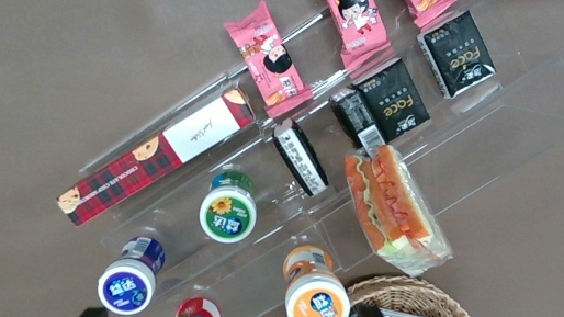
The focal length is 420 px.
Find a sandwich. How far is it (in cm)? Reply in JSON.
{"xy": [394, 212], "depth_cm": 35.1}
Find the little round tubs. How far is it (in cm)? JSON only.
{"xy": [228, 212], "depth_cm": 41.4}
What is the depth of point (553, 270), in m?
0.60
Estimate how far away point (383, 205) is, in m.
0.36
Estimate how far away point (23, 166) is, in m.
0.57
